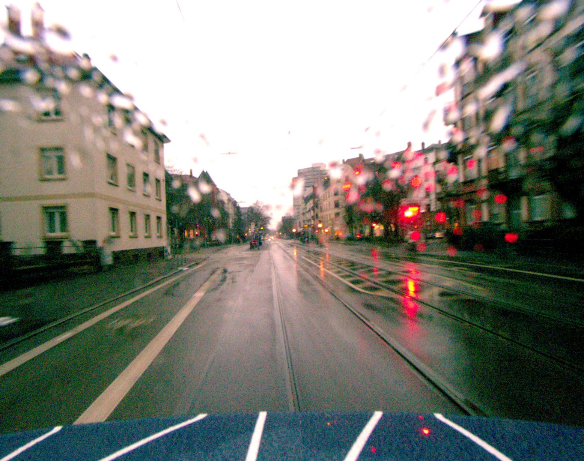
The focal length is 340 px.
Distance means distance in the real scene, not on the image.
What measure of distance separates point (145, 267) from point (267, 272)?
9.32m

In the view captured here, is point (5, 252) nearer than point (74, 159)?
Yes

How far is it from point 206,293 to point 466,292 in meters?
7.01

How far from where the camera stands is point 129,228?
20.6 meters

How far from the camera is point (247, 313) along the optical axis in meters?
7.35

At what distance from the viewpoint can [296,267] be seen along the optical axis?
1640 centimetres

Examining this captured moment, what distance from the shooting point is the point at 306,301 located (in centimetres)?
835

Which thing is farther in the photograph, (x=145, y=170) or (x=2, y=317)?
(x=145, y=170)

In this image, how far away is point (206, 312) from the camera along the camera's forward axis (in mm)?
7681

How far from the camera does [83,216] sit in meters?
16.5

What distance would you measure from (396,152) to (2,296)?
1854 inches

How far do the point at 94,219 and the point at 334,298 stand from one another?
1386cm

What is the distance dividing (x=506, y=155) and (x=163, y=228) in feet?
86.8

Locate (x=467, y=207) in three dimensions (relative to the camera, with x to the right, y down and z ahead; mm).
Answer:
(15077, -1897, 31201)

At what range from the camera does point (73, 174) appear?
16.5 meters

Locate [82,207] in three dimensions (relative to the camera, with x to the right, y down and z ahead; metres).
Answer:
(-10.65, -1.13, 16.51)

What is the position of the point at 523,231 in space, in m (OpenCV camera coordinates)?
(11.59, 0.10, 18.40)

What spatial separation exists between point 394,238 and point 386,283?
3794 centimetres

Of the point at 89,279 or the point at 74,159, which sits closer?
the point at 89,279

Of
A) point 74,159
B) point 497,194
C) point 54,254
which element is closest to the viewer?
point 54,254

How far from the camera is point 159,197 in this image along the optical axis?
2726cm

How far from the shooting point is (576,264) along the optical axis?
1215 cm

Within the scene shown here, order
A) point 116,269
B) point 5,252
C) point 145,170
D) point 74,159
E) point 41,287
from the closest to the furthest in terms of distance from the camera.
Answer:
point 5,252
point 41,287
point 74,159
point 116,269
point 145,170
